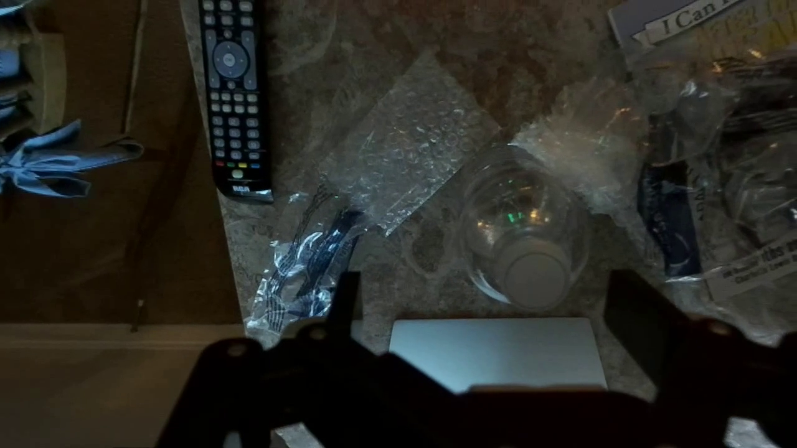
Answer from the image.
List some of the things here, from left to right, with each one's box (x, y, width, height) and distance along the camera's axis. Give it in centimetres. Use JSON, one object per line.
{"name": "blue fabric ribbon", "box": [0, 120, 143, 78], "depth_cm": 64.9}
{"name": "black remote control", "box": [198, 0, 75, 203], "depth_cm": 34.7}
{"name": "clear plastic wrapper", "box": [245, 186, 122, 149], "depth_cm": 37.2}
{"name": "bubble wrap", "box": [321, 52, 178, 183], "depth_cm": 35.5}
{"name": "silver rectangular device", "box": [390, 318, 216, 75], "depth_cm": 41.5}
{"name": "clear plastic cup", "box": [458, 146, 132, 164], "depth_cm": 19.2}
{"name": "book", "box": [608, 0, 189, 63], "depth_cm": 31.0}

